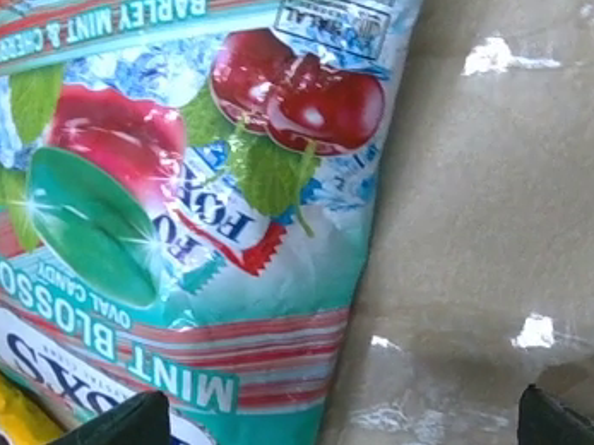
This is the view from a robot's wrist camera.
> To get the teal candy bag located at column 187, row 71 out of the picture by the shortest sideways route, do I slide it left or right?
Left.
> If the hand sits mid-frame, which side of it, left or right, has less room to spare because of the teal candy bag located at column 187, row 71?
Left.
